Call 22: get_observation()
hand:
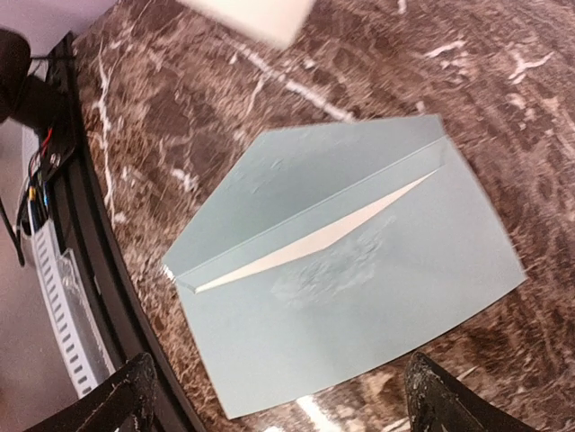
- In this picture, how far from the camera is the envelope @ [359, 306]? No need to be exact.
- 0.18 m
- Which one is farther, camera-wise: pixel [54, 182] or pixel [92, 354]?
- Pixel [54, 182]
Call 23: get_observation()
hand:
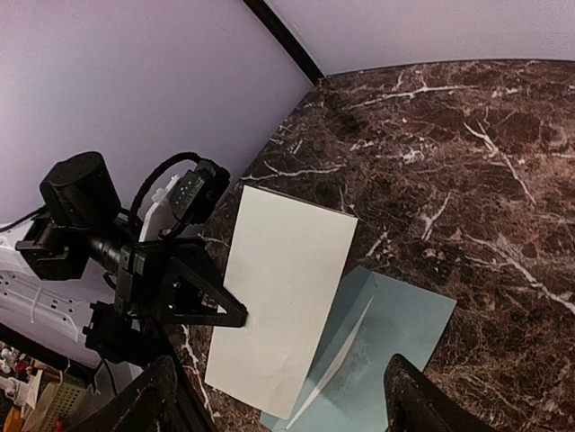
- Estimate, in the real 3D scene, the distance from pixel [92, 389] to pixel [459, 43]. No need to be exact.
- 1.11 m
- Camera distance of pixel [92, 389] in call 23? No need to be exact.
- 0.59 m
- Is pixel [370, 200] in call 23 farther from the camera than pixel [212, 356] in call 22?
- Yep
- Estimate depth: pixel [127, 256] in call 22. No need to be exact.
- 0.23 m
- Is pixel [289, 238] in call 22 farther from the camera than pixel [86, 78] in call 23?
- Nope
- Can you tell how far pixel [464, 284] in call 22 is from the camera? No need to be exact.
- 0.16 m
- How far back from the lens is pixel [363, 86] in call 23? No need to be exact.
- 0.59 m
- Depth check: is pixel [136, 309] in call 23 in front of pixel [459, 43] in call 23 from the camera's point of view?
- Yep
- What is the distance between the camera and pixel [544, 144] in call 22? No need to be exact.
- 0.16 m
